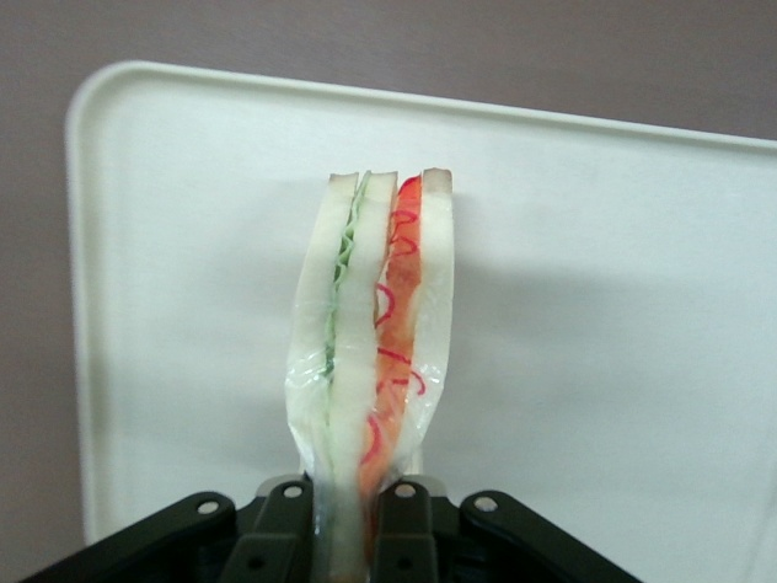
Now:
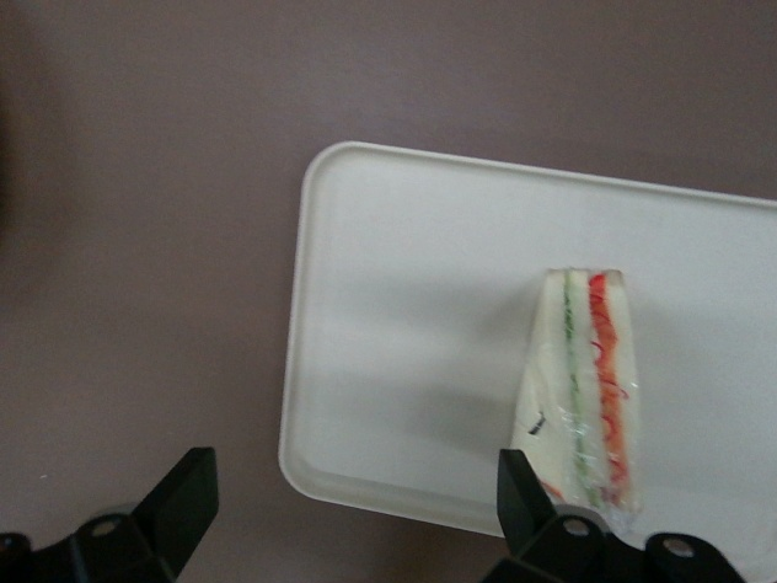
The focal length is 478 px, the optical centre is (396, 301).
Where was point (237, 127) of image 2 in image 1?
out of view
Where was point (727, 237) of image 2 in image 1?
[683, 194]
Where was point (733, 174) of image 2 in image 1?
[689, 103]
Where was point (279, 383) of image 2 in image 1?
[79, 430]
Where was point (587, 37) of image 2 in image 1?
out of view
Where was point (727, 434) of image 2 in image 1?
[688, 455]
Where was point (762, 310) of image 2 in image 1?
[729, 291]
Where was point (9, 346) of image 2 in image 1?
out of view
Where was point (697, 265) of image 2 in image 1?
[646, 233]
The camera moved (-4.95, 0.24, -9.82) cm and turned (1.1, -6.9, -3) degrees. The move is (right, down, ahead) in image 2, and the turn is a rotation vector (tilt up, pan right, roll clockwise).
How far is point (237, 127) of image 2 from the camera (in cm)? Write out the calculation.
Same point in image 1: out of view, so can't triangulate
Estimated depth: about 32.5 cm
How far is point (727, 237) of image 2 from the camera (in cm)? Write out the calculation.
Same point in image 1: (683, 194)
Lens distortion: small
Without the rotation = (683, 194) rotated by (-1.1, 6.9, 3) degrees = (772, 213)
Parallax in x = 772 - 727 = 45 px
Pixels from centre = 772 - 396 = 376 px
Depth = (focal length * move right - pixels from centre * move ahead) / parallax = (478 * (-4.95) - 376 * (-9.82)) / 45 = (-2366.1 - (-3692.32)) / 45 = 1326.22 / 45 = 29.5 cm
